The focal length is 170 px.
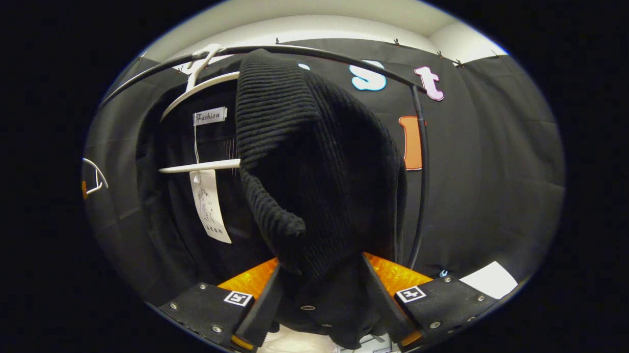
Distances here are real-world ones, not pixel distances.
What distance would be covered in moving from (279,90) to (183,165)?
0.539 feet

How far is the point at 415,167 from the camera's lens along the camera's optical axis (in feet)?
2.477

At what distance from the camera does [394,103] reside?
29.12 inches

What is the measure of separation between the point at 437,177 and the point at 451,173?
0.387 feet

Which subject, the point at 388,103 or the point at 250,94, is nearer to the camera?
the point at 250,94

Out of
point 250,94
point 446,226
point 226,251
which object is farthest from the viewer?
point 446,226

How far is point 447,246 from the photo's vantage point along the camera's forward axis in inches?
29.00

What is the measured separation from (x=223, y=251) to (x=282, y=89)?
0.224 metres

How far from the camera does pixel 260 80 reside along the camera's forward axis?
7.5cm

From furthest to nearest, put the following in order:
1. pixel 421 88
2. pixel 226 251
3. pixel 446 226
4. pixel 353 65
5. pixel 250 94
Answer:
1. pixel 446 226
2. pixel 421 88
3. pixel 353 65
4. pixel 226 251
5. pixel 250 94

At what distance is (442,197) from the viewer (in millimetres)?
732

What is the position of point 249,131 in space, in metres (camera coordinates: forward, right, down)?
(0.076, -0.033, -0.026)

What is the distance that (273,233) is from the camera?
0.078 m

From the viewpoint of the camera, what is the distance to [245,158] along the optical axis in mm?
78

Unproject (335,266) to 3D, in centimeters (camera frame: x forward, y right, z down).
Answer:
(11.3, 1.7, 8.4)

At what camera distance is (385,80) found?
733mm

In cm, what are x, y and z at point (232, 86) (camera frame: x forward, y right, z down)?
(11.8, -8.0, -9.9)

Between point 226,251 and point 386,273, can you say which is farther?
point 226,251

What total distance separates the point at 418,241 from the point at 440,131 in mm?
789

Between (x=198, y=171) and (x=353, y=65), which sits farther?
(x=353, y=65)

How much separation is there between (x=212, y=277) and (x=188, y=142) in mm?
230

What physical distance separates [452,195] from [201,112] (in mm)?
1145

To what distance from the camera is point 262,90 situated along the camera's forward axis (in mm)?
75
